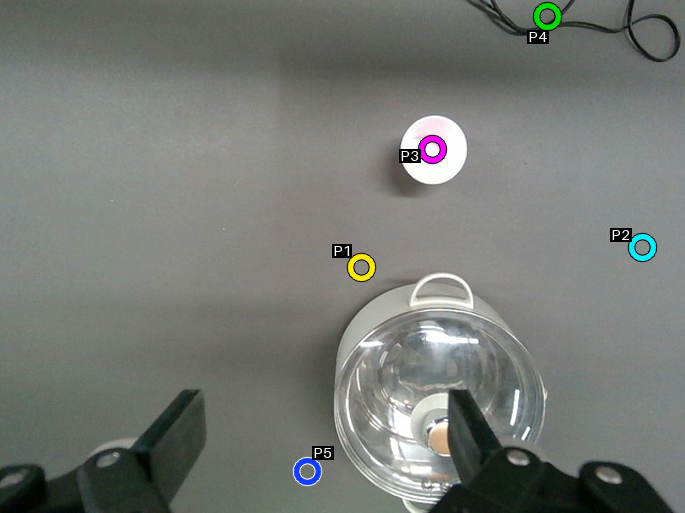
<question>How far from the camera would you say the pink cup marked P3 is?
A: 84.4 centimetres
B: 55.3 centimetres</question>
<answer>B</answer>
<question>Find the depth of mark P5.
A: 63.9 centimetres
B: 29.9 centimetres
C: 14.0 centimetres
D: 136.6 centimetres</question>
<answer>A</answer>
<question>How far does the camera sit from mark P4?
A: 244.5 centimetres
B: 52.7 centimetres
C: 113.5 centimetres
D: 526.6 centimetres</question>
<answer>B</answer>
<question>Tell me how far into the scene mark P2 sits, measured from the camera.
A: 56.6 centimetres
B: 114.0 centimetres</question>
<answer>A</answer>
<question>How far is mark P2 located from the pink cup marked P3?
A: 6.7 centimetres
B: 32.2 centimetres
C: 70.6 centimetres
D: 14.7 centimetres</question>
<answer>B</answer>
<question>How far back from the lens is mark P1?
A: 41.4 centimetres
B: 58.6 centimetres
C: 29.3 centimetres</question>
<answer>B</answer>
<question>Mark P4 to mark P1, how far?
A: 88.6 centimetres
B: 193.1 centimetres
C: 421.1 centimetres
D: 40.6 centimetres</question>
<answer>D</answer>
